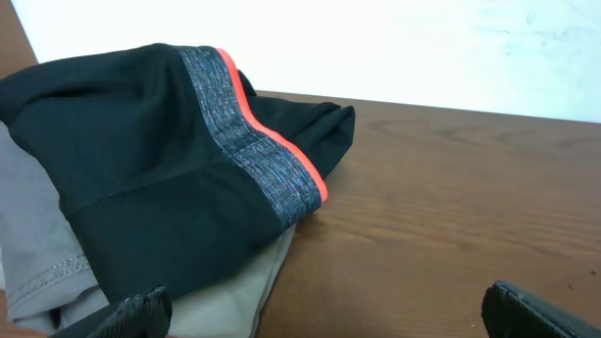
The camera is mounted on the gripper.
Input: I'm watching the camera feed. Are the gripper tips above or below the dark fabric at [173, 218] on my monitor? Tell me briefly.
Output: The gripper tips appear below the dark fabric at [173, 218] in the camera image.
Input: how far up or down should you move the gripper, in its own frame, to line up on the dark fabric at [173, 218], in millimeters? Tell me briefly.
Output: It's 31mm down in the gripper's frame.
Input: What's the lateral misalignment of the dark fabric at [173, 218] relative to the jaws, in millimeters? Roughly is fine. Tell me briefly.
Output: For the dark fabric at [173, 218]: 90mm left.
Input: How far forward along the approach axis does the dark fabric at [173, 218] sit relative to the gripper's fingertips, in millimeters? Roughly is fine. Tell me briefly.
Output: Close to 92mm.
